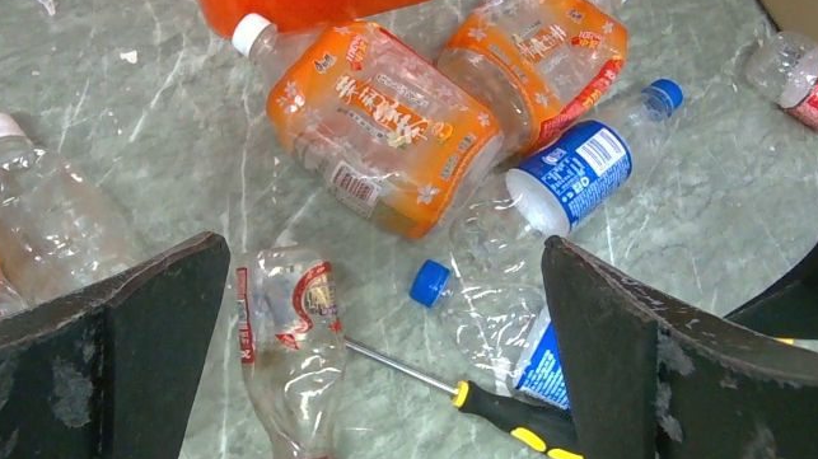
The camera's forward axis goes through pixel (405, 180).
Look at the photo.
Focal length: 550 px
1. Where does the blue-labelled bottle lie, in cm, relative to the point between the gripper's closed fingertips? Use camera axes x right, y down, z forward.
(10.0, -0.2, 24.7)
